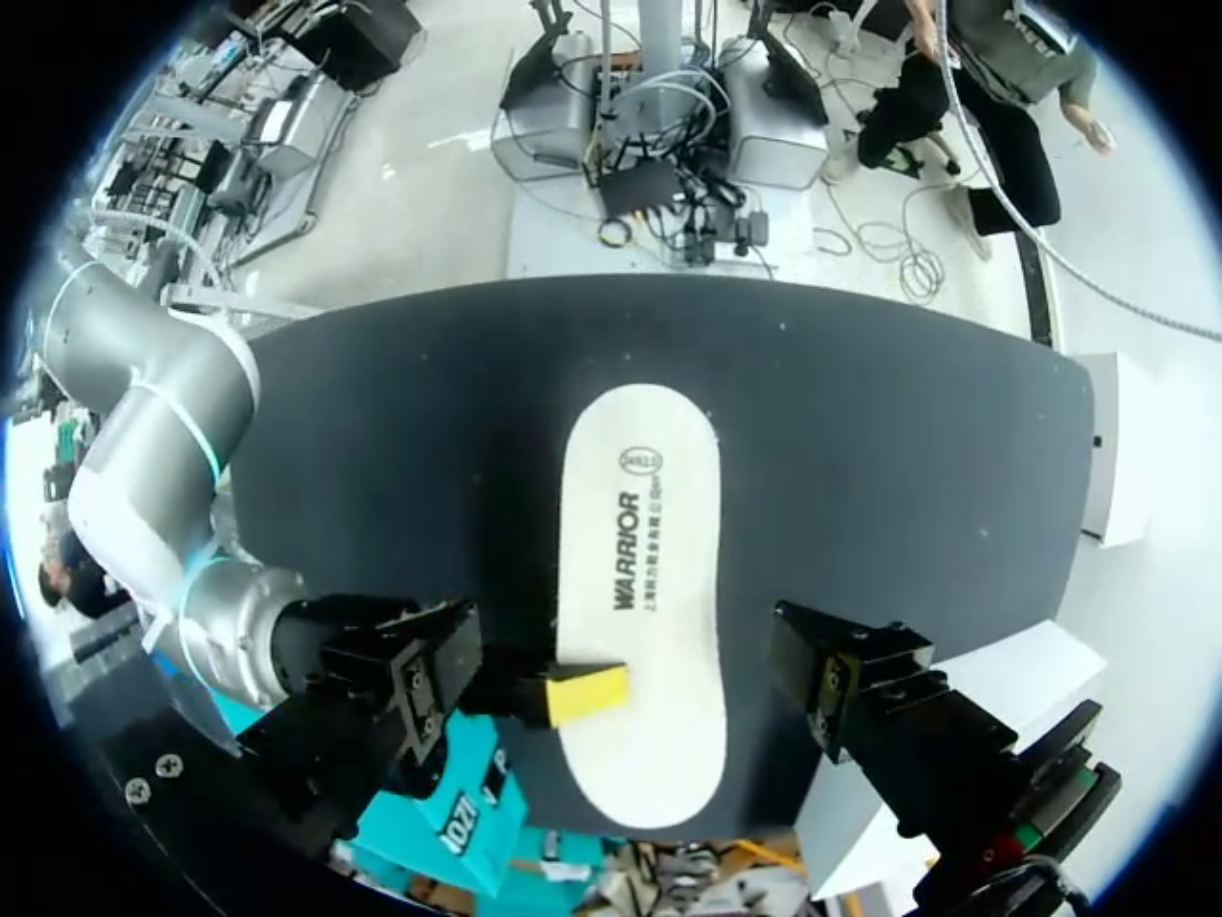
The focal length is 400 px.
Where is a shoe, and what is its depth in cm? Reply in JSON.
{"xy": [842, 163], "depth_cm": 85.5}
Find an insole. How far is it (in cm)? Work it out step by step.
Position in the image: (642, 459)
Opposite edges: (558, 608), (715, 604)
Size in pixels = √((715 − 558)² + (608 − 604)²) = 157 px
Physical size ≈ 6.8 cm
Distance = focal length × physical size / size in pixels = 400 × 6.8 / 157 = 17.3 cm
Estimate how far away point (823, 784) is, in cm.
31.9
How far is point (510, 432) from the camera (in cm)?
31.6
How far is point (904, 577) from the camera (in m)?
0.30
